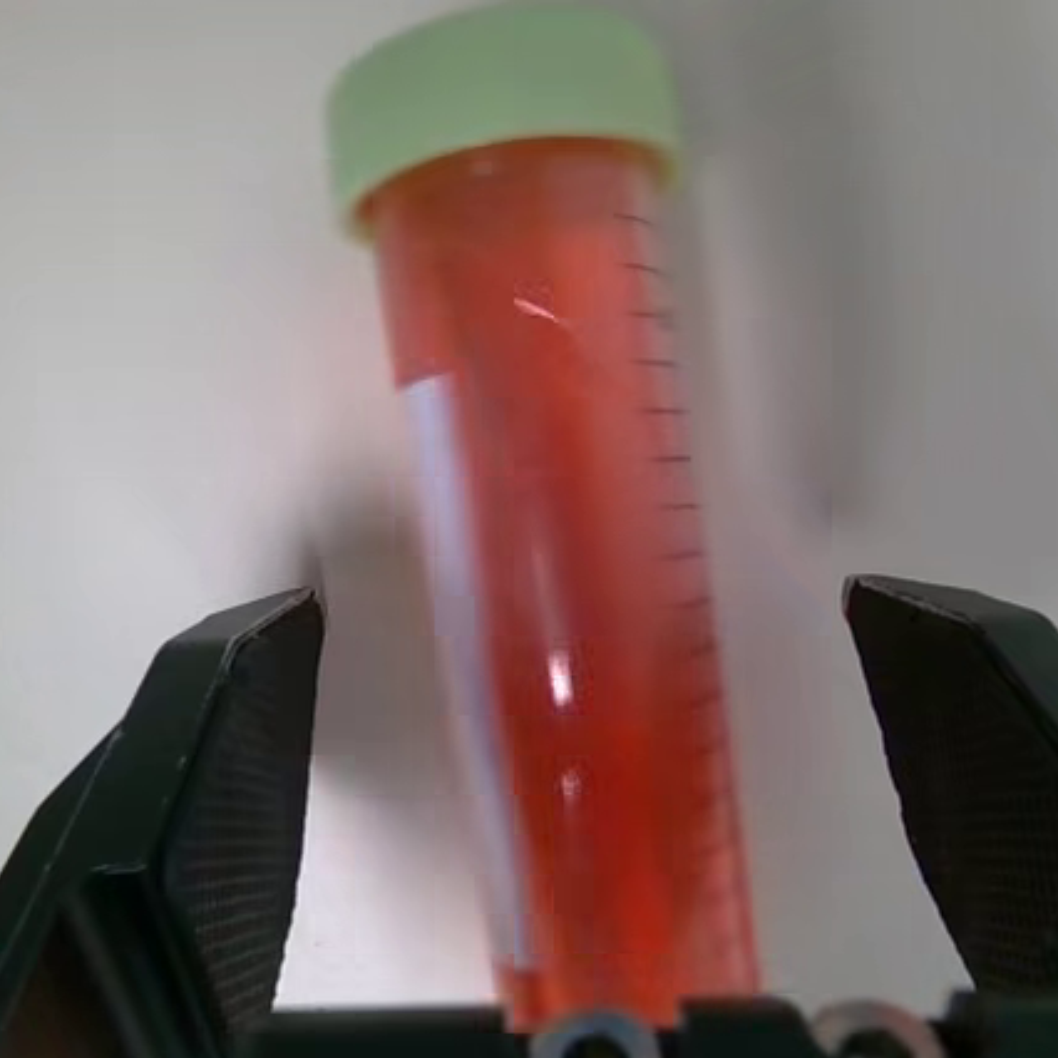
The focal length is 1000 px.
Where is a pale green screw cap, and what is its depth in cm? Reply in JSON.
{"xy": [505, 73], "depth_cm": 8.6}
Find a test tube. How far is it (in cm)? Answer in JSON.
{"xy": [505, 135], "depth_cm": 8.6}
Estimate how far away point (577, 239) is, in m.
0.090
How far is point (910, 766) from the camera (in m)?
0.092
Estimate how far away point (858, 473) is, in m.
0.110
